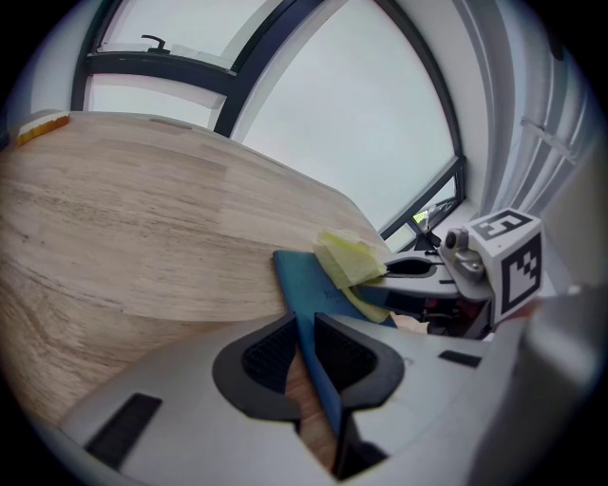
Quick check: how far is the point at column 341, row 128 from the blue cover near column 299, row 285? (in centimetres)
88.2 cm
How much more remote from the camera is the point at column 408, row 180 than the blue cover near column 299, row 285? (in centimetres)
91.3 cm
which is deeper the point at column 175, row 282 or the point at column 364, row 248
the point at column 364, row 248
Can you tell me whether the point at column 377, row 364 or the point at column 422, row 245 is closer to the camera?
the point at column 377, row 364
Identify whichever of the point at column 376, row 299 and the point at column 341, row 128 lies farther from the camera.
the point at column 341, row 128
